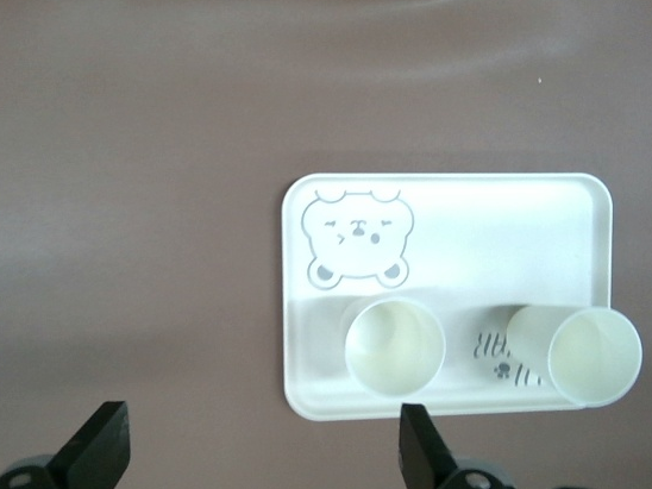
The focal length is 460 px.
Operator: Is the cup near (x=583, y=350) left or right of the gripper, and by how much?
a: left by 25 cm b: right by 25 cm
Robot: b: right by 25 cm
Operator: How far away from the fingertips is the tray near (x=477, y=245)?
a: 7 cm b: 33 cm c: 4 cm d: 16 cm
Robot: b: 33 cm
Operator: how far forward along the approach axis is the cup near (x=583, y=350) relative to the finger tips
a: 39 cm b: 20 cm
Robot: b: 20 cm
